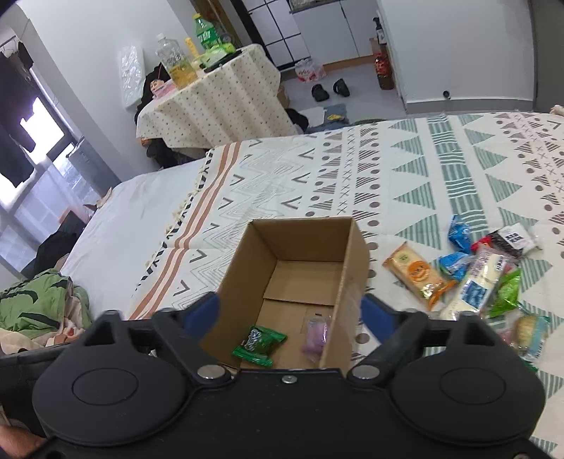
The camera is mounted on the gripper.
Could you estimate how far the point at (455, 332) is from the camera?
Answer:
It's 6.9 centimetres away.
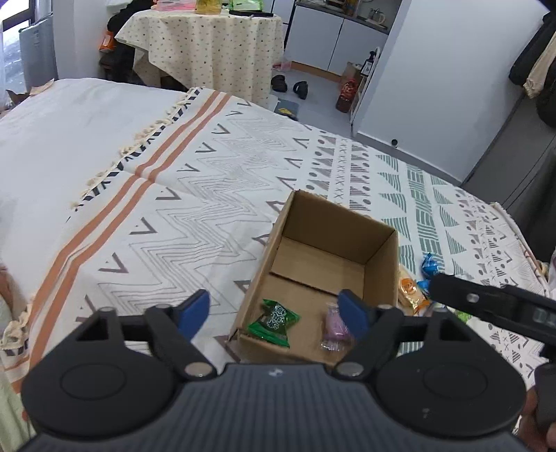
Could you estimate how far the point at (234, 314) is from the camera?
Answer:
It's 31.1 centimetres away.
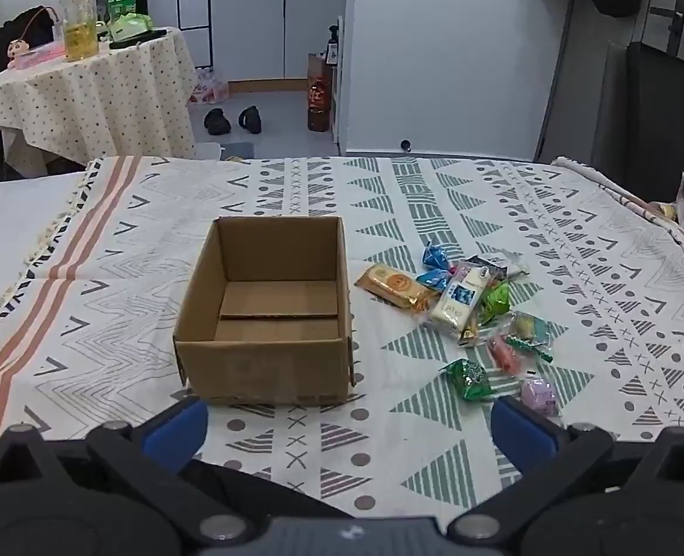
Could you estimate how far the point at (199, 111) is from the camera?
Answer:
It's 243.7 centimetres away.
